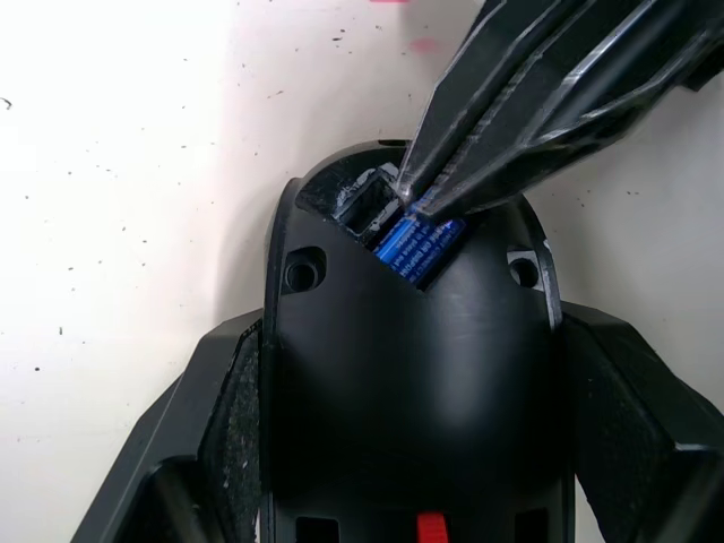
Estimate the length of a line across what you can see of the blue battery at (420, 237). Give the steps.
Physical span ≈ 1.0 cm
Edges: (399, 220), (443, 256)
Span in pixels = √((443 − 399)² + (256 − 220)²) = 57 px
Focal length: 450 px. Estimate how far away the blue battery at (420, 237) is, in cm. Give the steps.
Distance from the camera = focal length × physical span / span in pixels = 450 × 1.0 / 57 = 7.9 cm
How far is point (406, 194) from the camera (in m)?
0.08
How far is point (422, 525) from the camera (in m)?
0.07
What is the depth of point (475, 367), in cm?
7.8
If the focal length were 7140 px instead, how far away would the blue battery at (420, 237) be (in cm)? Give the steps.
Distance from the camera = focal length × physical span / span in pixels = 7140 × 1.0 / 57 = 125.3 cm
